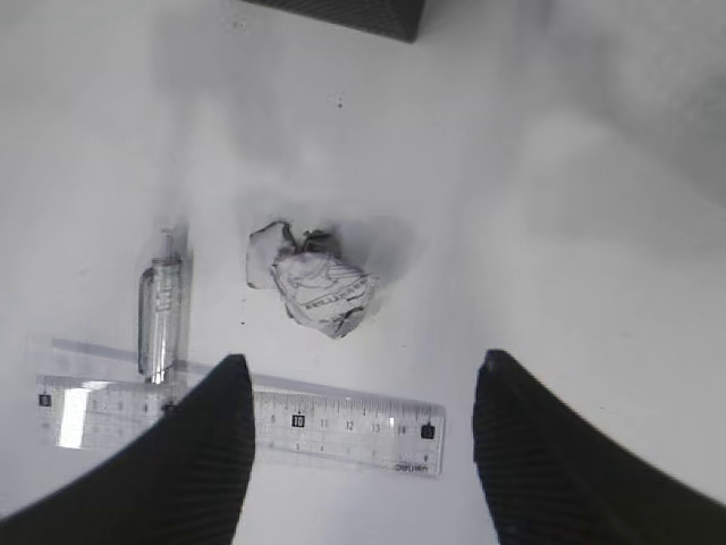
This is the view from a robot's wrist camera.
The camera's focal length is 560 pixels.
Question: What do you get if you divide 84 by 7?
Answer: Dividing 84 by 7 gives 12.

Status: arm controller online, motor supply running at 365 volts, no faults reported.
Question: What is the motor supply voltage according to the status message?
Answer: 365 volts

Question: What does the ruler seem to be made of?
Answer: Clear plastic

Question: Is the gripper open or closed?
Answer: Open

Question: Work out how far the ruler at (297, 426) is from the camera's viewpoint.
Answer: roughly 8.7 in

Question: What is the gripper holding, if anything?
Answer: Nothing

